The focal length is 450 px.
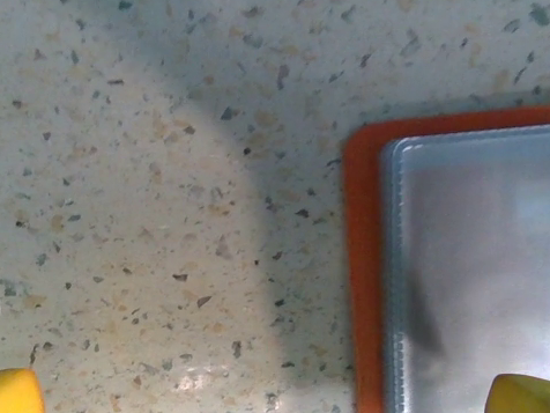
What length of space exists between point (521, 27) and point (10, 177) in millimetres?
113

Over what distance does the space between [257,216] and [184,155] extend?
0.068 feet

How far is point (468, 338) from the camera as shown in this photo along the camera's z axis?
0.337 ft

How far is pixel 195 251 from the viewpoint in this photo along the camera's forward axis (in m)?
0.100

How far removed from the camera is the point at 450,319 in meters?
0.102

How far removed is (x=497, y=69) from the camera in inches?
3.86

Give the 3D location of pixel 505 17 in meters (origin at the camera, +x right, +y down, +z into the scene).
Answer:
(0.048, -0.039, 0.097)

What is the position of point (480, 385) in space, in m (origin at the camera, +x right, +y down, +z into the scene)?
(0.049, 0.042, 0.105)

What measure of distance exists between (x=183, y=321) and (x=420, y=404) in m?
0.059

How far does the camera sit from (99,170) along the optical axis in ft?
0.316

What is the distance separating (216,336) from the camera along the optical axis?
104 mm

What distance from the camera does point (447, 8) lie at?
0.095 metres

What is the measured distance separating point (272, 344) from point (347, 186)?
0.041 metres

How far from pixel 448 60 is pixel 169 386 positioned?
9.7cm

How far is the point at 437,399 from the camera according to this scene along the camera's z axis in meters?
0.105

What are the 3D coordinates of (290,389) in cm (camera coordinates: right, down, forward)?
(0.4, 4.4, 10.7)

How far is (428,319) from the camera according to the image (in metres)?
0.101

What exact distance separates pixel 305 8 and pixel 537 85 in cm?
5.2
